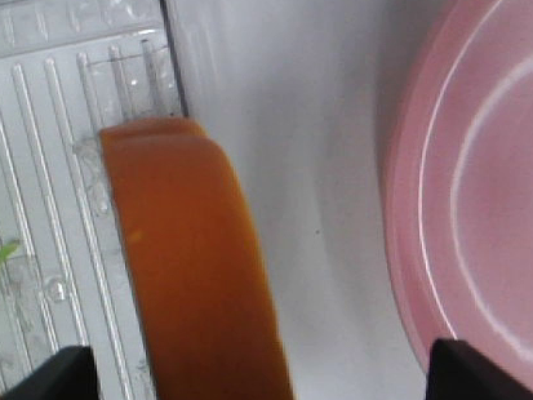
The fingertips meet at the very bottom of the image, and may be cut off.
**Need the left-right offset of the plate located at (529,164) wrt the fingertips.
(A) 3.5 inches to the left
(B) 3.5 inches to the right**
B

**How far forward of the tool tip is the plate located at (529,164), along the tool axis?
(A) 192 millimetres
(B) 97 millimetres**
B

